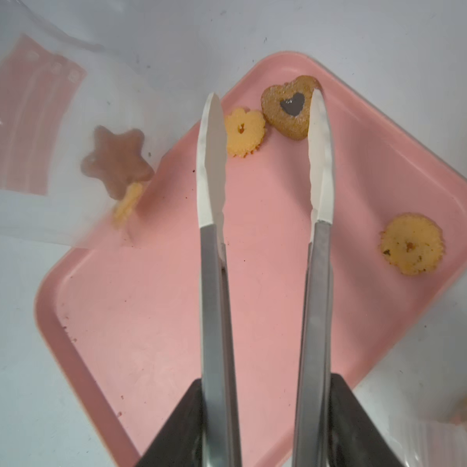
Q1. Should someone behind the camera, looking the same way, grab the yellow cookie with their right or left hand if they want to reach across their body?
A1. Right.

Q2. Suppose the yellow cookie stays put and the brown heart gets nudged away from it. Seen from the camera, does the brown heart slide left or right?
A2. Right.

